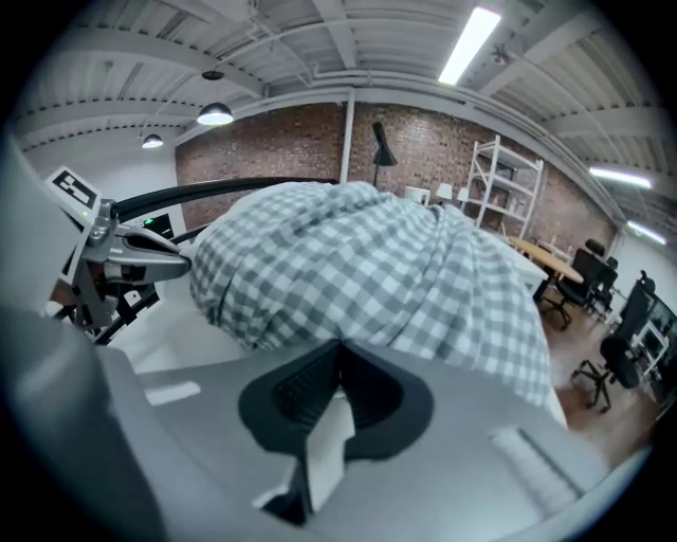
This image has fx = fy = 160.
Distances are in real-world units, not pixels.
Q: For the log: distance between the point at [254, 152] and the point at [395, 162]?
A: 3.50 metres
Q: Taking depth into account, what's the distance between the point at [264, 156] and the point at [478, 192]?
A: 4.15 metres
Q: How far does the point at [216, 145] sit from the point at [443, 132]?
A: 5.01 metres
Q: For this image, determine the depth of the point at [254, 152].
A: 2.79 metres
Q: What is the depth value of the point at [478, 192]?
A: 2.11 metres
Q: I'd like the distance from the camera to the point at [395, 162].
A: 0.75 metres
